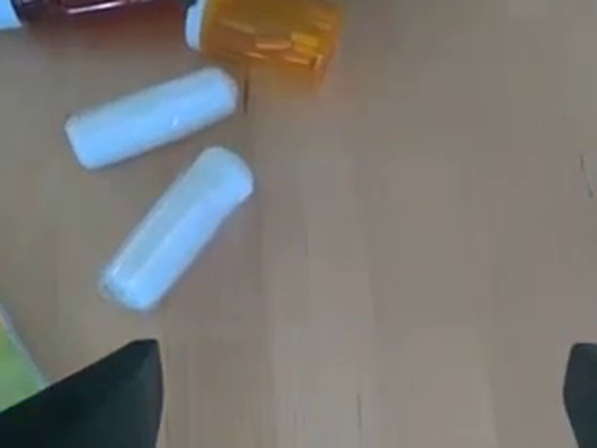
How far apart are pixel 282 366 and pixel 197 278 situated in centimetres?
5.5

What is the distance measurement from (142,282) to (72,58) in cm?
13.6

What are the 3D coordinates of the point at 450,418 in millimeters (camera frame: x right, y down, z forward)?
(66, 84, 282)

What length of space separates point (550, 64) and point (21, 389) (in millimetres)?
300

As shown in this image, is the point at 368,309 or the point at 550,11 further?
the point at 550,11

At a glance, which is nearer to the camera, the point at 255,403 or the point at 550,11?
the point at 255,403

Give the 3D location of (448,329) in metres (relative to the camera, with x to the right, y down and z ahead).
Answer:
(0.068, 0.048, 0.297)

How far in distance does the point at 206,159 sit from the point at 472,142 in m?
0.133

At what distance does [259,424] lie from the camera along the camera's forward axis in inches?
10.94

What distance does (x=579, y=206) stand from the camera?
1.062 ft

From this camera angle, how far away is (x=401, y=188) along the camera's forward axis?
1.061 feet

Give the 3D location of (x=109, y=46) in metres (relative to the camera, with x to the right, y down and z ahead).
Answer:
(-0.096, -0.090, 0.347)

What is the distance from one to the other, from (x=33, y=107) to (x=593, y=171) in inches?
10.99

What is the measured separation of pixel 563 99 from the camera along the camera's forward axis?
1.138 feet

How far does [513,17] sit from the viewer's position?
36.6 centimetres

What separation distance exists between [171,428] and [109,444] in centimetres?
20.1

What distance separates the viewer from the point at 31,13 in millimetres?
331

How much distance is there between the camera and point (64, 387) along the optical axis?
8.5 cm

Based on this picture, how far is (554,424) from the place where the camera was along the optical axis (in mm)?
283

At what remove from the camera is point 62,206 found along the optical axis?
0.312 metres
